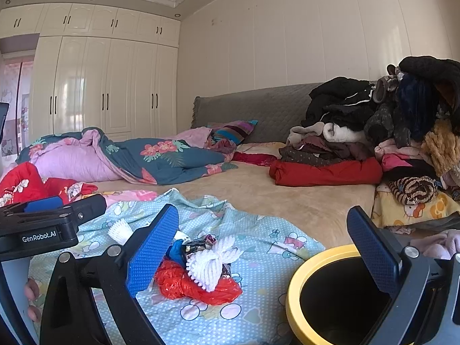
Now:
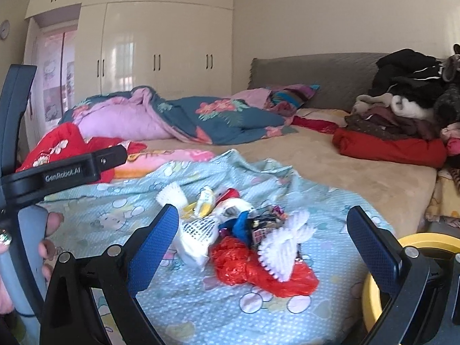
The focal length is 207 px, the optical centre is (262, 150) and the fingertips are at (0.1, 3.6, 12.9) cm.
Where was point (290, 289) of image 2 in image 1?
[217, 298]
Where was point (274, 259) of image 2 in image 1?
[200, 273]
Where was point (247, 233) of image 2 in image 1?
[182, 257]
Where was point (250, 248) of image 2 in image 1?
[184, 268]
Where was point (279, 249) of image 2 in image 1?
[205, 267]
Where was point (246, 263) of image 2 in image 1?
[181, 279]
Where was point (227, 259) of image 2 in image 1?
[165, 277]
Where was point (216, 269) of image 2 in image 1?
[159, 286]
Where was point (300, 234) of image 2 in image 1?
[226, 255]
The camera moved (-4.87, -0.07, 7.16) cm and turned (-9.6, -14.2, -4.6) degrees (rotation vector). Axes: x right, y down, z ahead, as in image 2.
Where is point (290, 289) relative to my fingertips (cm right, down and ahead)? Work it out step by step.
In image 1: (217, 298)
Lens distortion: too large to triangulate
Estimated depth ≈ 19.9 cm
Right of the camera ≈ 3.2 cm
Down from the camera ≈ 16.3 cm
Offset = (right, down, depth) − fingertips = (3.2, 16.3, 19.9) − (0.1, 3.6, 12.9) = (3.1, 12.7, 7.0) cm
Would the fingertips close on that exact spot? no
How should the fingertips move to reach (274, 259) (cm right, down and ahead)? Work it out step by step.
In image 1: (200, 273)
Lens distortion: too large to triangulate
Estimated depth ≈ 21.5 cm
Right of the camera ≈ 1.4 cm
Down from the camera ≈ 12.6 cm
Offset = (right, down, depth) − fingertips = (1.4, 12.6, 21.5) − (0.1, 3.6, 12.9) = (1.3, 9.0, 8.6) cm
Would the fingertips close on that exact spot? no
